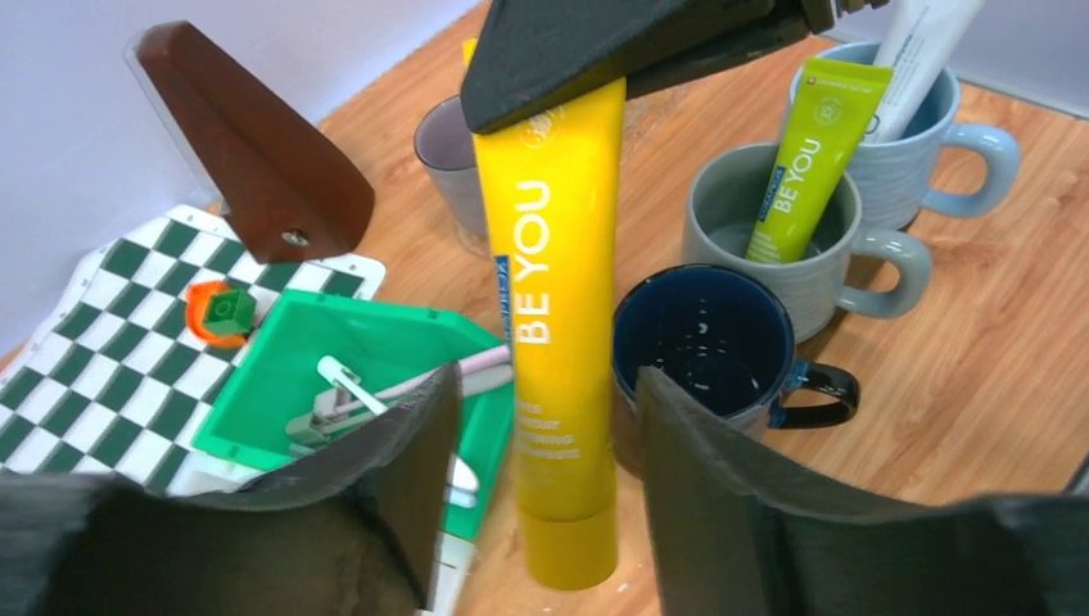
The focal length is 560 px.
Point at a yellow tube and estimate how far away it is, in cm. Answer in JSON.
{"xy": [550, 159], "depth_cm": 12.3}
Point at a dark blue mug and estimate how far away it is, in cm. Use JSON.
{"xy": [701, 321], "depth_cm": 31.7}
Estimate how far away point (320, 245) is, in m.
0.498
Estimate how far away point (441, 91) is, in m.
0.608
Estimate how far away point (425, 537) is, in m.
0.102
